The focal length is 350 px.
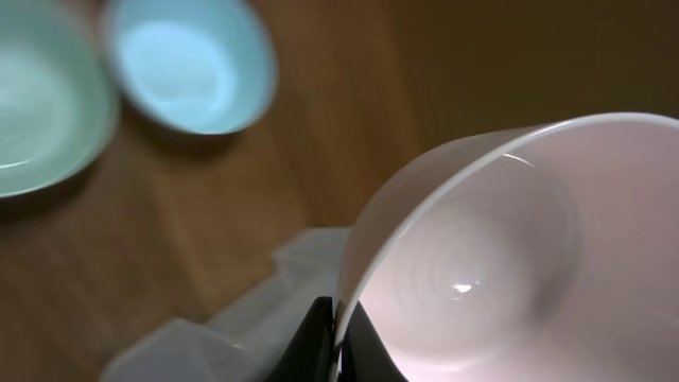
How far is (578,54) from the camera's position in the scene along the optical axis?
360 millimetres

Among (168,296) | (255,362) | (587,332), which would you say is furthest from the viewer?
(255,362)

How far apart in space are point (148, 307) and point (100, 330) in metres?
0.033

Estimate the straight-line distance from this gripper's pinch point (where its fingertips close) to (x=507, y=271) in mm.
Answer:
84

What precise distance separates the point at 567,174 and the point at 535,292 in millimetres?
52

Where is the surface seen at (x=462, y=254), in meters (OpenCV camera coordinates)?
(0.048, 0.025, 0.137)

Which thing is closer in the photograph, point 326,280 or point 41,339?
point 41,339

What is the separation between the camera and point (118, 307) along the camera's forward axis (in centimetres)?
25.6

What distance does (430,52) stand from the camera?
468 millimetres

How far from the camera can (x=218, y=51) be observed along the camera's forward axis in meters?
0.307

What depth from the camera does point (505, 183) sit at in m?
0.128

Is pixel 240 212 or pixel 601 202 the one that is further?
pixel 240 212

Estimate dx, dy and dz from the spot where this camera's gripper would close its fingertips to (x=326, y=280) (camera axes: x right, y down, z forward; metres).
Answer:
(-0.017, 0.069, 0.306)

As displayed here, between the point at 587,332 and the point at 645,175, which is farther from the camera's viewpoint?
the point at 587,332

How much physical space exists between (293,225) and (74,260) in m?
0.190

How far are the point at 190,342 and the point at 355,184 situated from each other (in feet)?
0.825

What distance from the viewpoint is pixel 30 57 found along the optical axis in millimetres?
224

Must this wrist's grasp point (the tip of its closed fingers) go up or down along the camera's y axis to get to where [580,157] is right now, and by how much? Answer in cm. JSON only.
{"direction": "up", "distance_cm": 4.5}

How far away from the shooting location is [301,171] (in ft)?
1.255

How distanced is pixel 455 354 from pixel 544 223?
65 mm

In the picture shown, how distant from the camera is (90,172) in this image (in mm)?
247

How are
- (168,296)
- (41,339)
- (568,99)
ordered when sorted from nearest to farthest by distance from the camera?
(41,339) → (168,296) → (568,99)

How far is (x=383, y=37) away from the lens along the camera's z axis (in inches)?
19.23

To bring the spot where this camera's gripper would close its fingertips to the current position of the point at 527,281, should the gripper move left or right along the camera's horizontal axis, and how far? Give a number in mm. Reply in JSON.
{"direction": "right", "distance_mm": 79}

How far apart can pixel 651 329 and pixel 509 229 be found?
0.058 m

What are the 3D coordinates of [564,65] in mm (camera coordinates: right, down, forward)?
(244, -138, 372)

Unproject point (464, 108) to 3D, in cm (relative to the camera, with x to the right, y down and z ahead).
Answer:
(16.7, -11.3, 46.7)
